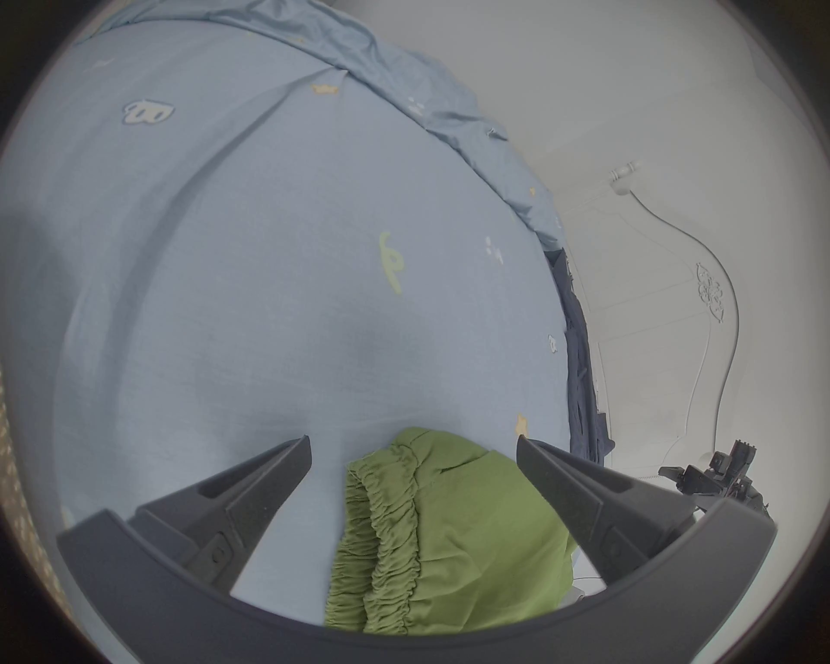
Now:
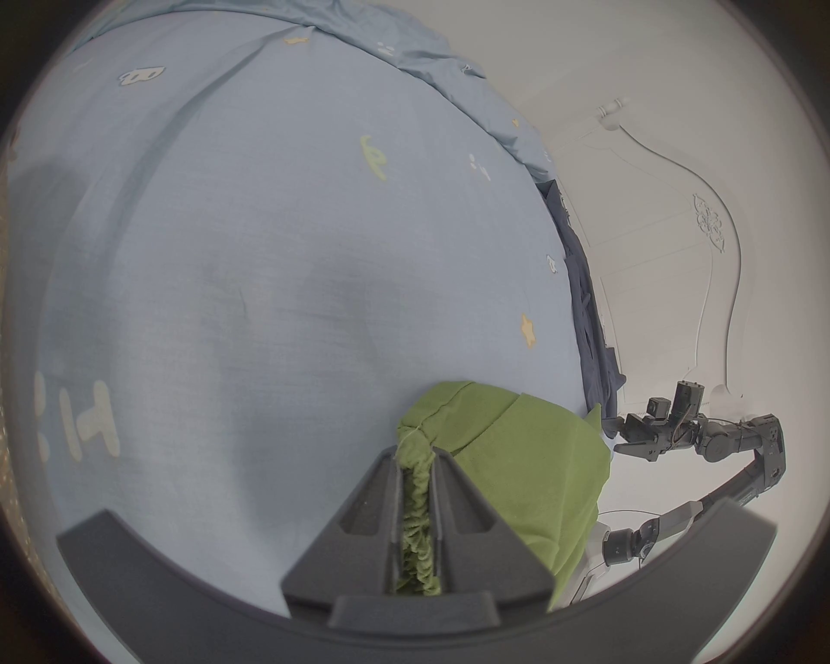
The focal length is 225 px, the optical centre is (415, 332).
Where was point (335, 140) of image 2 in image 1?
[353, 242]
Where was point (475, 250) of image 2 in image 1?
[481, 358]
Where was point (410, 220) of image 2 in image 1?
[422, 340]
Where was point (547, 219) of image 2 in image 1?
[552, 291]
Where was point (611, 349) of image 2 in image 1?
[602, 415]
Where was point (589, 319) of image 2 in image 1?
[583, 391]
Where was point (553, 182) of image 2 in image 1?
[561, 250]
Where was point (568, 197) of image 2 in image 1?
[573, 260]
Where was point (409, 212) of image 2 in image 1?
[421, 331]
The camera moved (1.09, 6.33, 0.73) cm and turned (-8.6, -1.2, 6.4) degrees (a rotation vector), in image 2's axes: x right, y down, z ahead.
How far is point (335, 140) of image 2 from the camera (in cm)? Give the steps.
In image 1: (353, 242)
Lens distortion: too large to triangulate
Depth ≈ 12.8 cm
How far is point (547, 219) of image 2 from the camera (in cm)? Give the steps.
In image 1: (552, 291)
Lens distortion: too large to triangulate
Depth ≈ 47.0 cm
